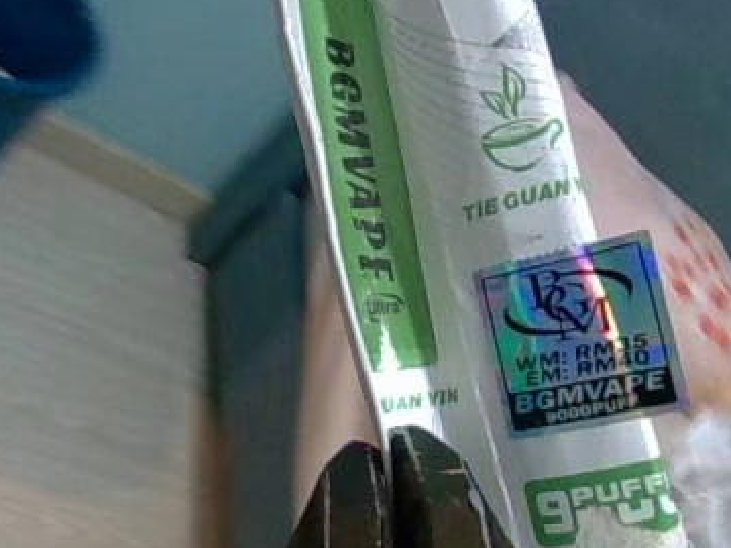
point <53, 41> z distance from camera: 957 mm
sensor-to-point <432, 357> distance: 127 mm
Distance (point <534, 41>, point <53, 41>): 941 mm
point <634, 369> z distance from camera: 116 mm
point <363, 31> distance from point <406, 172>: 26 mm
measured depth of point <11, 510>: 818 mm
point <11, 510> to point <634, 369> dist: 839 mm
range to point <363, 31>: 141 mm
